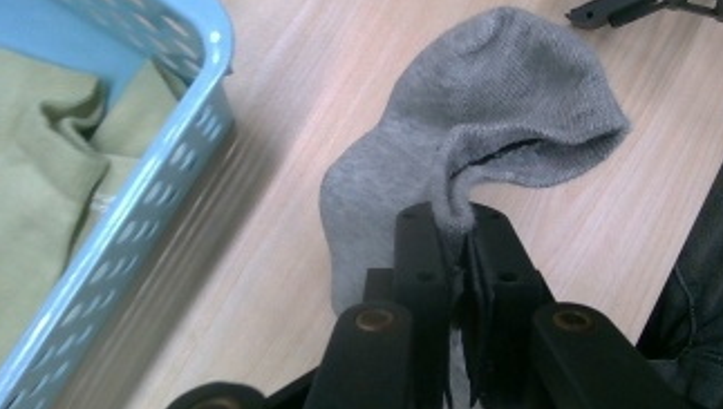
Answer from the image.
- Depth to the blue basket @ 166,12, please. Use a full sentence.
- The image puts the blue basket @ 166,12 at a depth of 5.7 in.
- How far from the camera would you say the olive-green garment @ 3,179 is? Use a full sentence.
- The z-distance from the camera to the olive-green garment @ 3,179 is 7.6 in.
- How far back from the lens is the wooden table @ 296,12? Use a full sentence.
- The estimated depth of the wooden table @ 296,12 from the camera is 8.9 in.
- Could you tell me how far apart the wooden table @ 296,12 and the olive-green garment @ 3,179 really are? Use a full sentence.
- From the wooden table @ 296,12 to the olive-green garment @ 3,179 it is 5.3 in.
